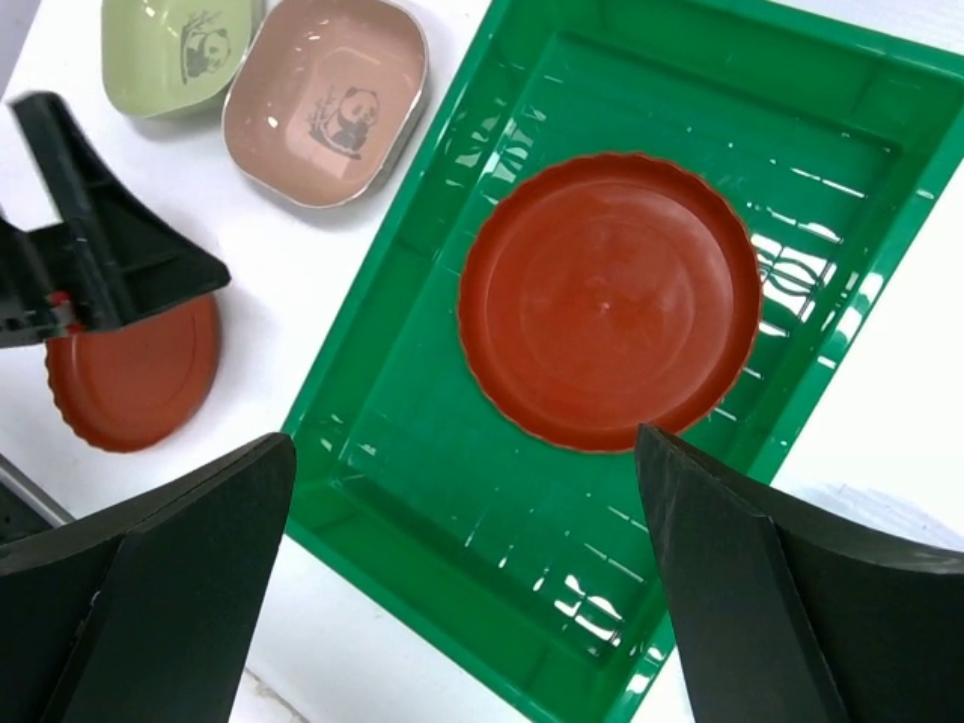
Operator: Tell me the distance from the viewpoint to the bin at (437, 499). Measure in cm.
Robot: Approximately 38.5 centimetres.
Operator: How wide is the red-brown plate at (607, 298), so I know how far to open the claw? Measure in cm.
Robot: Approximately 17.2 centimetres.
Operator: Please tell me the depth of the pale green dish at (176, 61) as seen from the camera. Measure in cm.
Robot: Approximately 48.2 centimetres.
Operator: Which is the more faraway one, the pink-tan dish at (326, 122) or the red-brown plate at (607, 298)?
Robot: The pink-tan dish.
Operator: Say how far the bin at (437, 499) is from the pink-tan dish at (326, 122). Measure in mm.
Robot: Approximately 281 millimetres.
